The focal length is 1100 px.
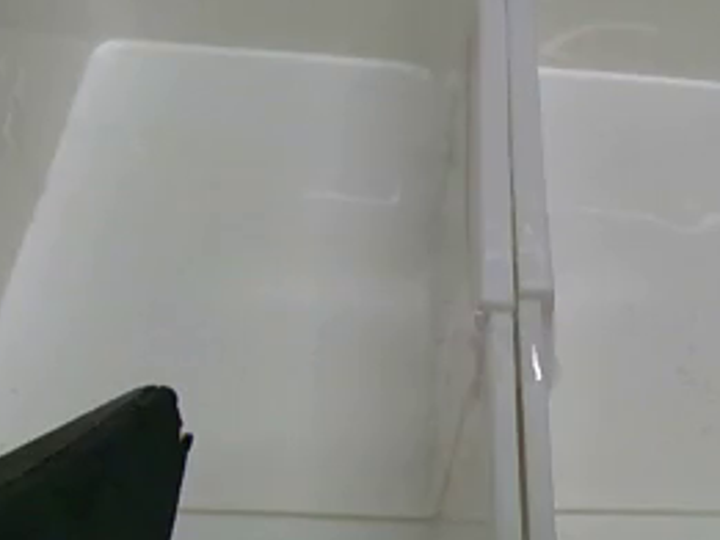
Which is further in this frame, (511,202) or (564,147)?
(564,147)

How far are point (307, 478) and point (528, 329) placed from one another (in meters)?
0.100

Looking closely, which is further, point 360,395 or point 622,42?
point 622,42

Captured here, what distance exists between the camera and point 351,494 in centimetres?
28.3

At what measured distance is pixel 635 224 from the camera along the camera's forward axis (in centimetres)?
35.0

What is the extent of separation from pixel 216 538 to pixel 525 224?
11.3cm

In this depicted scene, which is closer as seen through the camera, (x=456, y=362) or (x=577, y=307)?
(x=456, y=362)

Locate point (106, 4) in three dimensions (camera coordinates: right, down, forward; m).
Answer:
(-0.086, -0.092, 0.394)

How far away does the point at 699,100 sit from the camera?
0.394 meters

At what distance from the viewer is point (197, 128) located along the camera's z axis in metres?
0.374

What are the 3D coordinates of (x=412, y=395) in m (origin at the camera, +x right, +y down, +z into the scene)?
(0.015, 0.035, 0.303)

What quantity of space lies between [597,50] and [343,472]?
0.194 metres

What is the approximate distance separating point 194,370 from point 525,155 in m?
0.119

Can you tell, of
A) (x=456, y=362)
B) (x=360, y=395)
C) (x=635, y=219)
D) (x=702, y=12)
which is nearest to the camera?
(x=456, y=362)

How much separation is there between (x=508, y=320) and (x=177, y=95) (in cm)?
20.9

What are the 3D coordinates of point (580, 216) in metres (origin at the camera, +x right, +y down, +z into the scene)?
(0.072, -0.018, 0.352)

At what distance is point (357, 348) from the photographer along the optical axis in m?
0.314

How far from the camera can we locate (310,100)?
38.6 cm

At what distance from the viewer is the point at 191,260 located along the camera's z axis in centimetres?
33.5

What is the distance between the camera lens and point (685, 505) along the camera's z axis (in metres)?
0.281

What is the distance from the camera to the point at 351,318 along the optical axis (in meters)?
0.321

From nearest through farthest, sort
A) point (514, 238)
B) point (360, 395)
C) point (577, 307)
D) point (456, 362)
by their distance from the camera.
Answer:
point (514, 238), point (456, 362), point (360, 395), point (577, 307)
